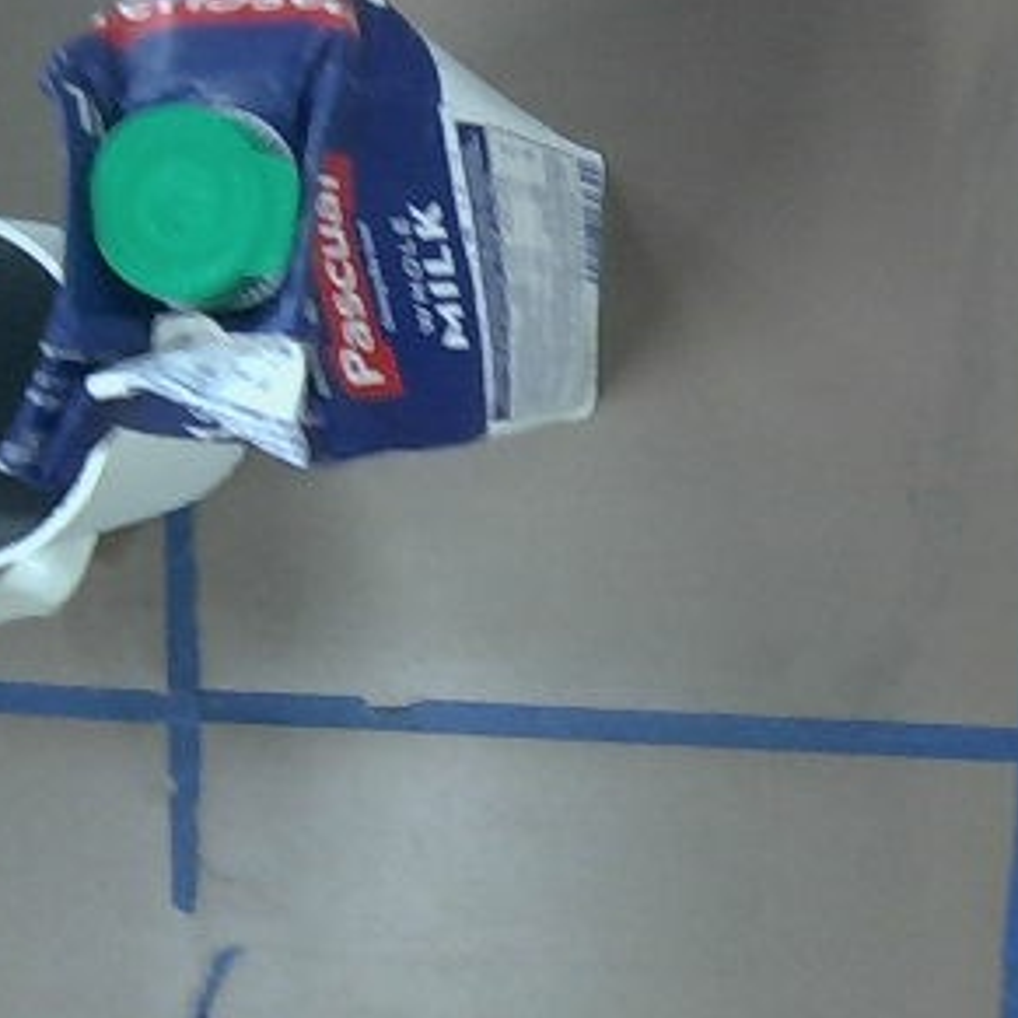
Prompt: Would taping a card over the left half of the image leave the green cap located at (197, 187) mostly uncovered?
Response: no

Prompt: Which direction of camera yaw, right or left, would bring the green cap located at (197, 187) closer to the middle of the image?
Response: left

